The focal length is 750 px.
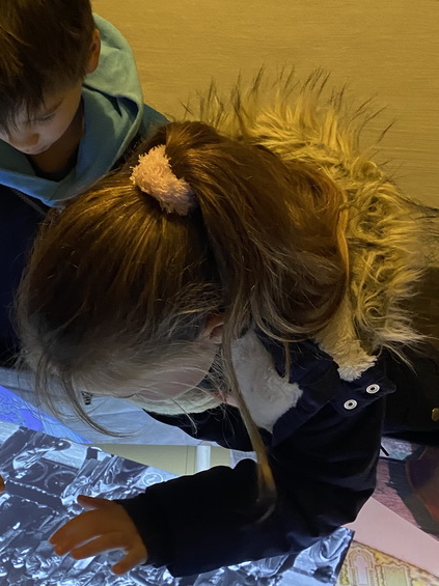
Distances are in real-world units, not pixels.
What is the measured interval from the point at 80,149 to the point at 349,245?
0.39 m

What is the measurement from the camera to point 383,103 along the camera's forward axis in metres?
1.87

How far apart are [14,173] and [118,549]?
0.42 metres

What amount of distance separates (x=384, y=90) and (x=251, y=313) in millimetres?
1448

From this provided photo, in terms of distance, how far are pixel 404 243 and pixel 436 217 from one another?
69mm

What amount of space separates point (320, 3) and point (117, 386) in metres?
1.44

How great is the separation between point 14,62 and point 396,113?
1.36m

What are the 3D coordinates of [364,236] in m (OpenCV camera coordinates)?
(0.11, -0.04, 0.60)

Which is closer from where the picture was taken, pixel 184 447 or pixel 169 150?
pixel 169 150

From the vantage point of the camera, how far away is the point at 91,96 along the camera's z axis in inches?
33.8

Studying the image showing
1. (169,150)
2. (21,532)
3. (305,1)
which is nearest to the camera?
(169,150)

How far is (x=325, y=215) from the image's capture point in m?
0.58

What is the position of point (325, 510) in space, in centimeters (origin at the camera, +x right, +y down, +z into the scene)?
(10, 20, 70)

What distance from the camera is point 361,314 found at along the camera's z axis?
1.97 ft

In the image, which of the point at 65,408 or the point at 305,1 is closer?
the point at 65,408

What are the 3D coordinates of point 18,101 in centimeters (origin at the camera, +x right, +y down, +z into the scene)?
(-19, -18, 70)

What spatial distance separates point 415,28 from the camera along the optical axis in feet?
5.81

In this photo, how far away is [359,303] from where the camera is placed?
0.59 metres

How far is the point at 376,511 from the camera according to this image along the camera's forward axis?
826 millimetres

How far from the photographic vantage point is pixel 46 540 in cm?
78

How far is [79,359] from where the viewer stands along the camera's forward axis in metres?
0.54

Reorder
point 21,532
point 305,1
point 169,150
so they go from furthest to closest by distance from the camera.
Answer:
point 305,1 → point 21,532 → point 169,150

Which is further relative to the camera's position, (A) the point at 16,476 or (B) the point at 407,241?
(A) the point at 16,476
